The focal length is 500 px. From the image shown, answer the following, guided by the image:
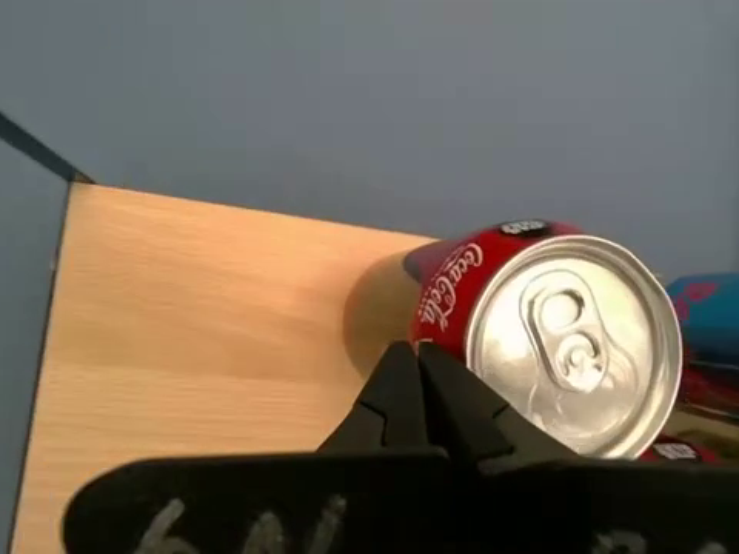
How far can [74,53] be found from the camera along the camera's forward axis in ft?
0.808

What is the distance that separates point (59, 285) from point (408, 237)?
145 mm

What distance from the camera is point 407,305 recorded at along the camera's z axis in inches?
8.98

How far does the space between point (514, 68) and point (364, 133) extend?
4.25 inches

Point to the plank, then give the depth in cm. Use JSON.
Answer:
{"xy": [202, 339], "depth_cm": 20.6}

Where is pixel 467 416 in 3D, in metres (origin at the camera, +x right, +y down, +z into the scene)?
(0.014, 0.020, 0.071)

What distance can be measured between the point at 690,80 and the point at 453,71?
17.6cm

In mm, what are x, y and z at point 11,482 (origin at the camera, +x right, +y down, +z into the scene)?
(-160, 92, 222)

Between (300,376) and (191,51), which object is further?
(191,51)

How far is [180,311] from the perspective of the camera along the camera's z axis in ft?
0.671

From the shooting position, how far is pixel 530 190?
0.302 metres

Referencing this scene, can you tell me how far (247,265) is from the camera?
212 mm

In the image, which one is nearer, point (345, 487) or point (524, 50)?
point (345, 487)

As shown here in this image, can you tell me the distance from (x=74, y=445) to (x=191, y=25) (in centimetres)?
21.0

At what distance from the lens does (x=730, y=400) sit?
6.01 inches

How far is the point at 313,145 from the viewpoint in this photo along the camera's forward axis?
27.2cm

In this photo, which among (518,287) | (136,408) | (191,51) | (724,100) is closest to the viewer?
(518,287)

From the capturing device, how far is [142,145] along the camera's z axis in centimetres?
25.0
